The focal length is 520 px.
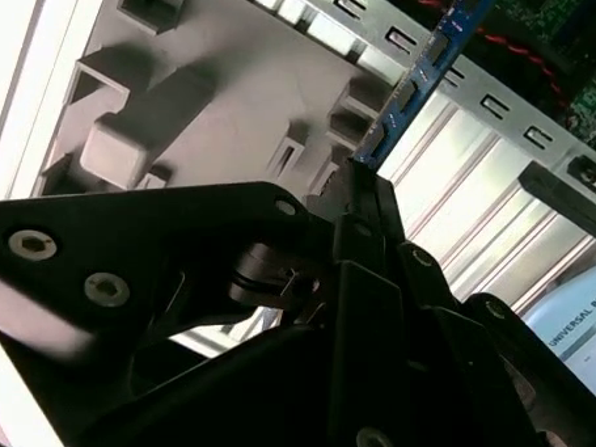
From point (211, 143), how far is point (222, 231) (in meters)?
0.31

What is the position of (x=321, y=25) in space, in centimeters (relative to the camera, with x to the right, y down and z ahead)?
(1.6, -13.3, 35.0)

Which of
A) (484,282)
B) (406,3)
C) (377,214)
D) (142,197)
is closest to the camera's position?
(142,197)

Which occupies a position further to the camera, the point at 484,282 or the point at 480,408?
the point at 484,282

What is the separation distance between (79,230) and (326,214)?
0.07 m

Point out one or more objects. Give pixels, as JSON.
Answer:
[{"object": "ram", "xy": [431, 53]}]

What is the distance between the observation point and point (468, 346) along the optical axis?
0.09 meters

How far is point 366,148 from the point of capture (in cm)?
16.6

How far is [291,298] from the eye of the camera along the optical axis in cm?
11.1

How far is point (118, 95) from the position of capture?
1.255 feet

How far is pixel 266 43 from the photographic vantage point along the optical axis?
354 mm

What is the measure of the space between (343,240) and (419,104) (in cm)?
6.9

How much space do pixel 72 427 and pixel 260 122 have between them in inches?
13.01

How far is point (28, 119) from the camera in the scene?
40.8cm

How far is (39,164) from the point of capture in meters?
0.43

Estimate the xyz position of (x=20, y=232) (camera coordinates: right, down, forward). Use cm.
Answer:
(-4.0, 0.1, 7.7)

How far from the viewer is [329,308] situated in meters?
0.09

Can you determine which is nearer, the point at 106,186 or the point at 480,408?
the point at 480,408
